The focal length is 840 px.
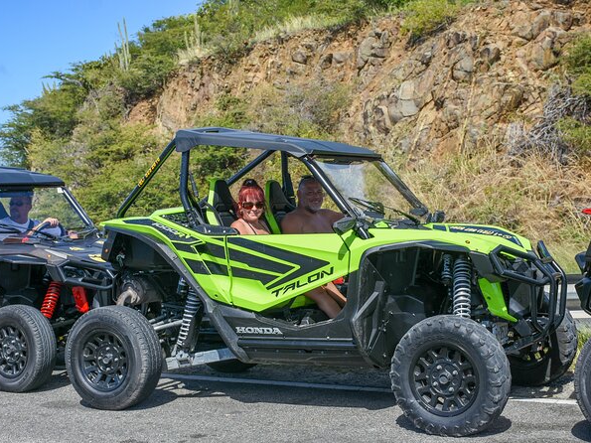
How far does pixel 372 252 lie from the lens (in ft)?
19.0

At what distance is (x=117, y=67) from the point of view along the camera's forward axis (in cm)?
3454

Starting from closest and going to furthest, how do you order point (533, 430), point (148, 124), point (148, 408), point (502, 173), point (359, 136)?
point (533, 430)
point (148, 408)
point (502, 173)
point (359, 136)
point (148, 124)

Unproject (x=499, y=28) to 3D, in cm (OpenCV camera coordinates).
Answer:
(443, -421, 1832)

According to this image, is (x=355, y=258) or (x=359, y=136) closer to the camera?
(x=355, y=258)

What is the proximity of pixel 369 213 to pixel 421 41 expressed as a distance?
48.9 ft

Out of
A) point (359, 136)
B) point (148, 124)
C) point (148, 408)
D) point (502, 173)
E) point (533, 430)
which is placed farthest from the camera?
point (148, 124)

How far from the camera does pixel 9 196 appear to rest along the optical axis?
8943 millimetres

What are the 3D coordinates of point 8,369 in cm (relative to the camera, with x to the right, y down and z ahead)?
(-251, 130, 738)

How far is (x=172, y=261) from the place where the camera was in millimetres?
6631

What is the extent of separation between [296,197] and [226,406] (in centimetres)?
201

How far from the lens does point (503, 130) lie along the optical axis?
55.9ft

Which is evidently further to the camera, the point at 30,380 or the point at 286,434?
the point at 30,380

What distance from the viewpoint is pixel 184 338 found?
6798 millimetres

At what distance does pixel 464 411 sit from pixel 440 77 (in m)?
14.4

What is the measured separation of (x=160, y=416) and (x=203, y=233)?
4.70 feet

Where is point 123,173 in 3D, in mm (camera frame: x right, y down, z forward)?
(-5168, -1449, 25409)

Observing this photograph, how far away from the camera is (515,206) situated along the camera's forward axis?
50.2 feet

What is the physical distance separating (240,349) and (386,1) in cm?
1790

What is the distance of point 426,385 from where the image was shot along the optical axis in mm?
5578

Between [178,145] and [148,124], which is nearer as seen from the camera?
[178,145]

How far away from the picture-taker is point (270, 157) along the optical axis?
23.8 feet

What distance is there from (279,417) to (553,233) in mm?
9594
